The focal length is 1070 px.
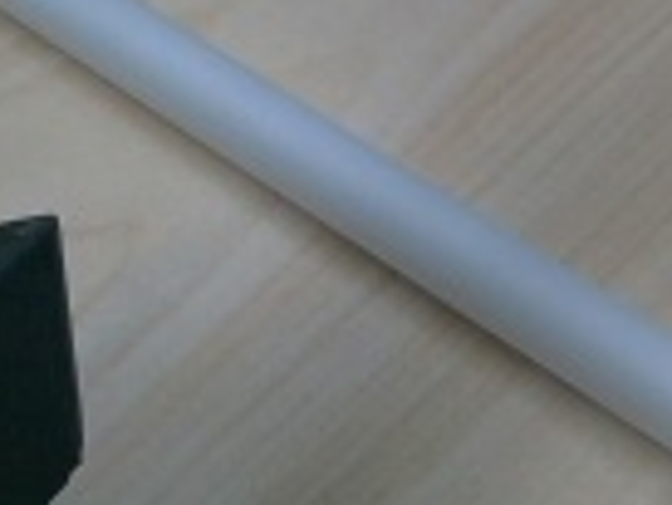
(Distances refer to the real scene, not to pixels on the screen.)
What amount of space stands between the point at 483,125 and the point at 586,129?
0.59 inches

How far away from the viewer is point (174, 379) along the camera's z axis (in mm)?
133

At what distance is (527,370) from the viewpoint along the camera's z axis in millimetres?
132

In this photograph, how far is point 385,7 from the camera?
0.161 meters

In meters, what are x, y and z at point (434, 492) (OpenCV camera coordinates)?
(0.012, 0.028, 0.125)

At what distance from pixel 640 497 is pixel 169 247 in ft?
0.219

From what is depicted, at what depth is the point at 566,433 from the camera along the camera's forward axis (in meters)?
0.128

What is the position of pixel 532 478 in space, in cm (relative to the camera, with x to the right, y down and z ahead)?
(2.3, 2.7, 12.5)

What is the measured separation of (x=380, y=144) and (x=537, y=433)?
0.151 ft

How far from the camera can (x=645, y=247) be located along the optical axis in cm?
14.0

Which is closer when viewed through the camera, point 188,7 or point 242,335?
point 242,335

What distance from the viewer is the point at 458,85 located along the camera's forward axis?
0.154 m

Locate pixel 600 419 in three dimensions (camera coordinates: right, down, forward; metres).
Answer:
(0.033, 0.020, 0.129)

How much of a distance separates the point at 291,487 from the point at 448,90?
0.061 metres

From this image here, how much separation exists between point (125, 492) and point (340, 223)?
4.2 centimetres

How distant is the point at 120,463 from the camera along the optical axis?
5.03 inches

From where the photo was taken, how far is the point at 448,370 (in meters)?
0.132

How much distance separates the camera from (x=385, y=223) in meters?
0.136

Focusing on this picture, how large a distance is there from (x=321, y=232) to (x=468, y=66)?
35 millimetres

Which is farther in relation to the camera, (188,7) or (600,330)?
(188,7)
